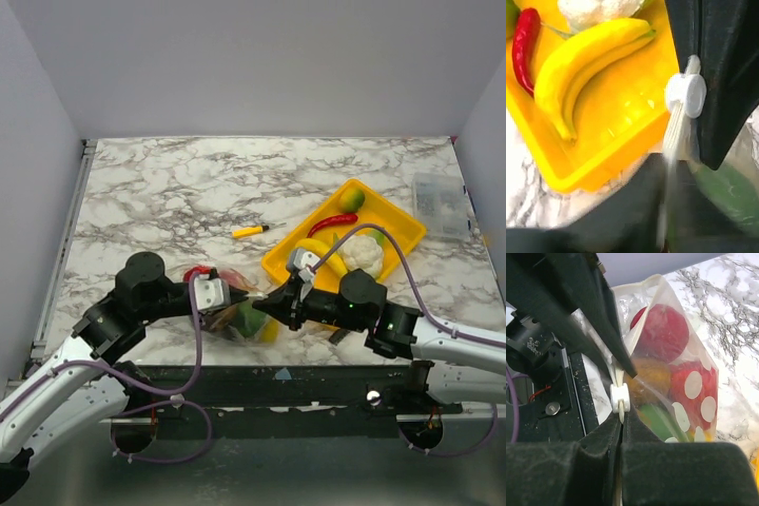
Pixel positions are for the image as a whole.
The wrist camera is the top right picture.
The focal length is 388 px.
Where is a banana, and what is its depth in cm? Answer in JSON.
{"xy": [586, 62], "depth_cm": 43.2}
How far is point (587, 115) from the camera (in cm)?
45.9
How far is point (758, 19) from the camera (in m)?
0.154
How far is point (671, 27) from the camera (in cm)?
15.1
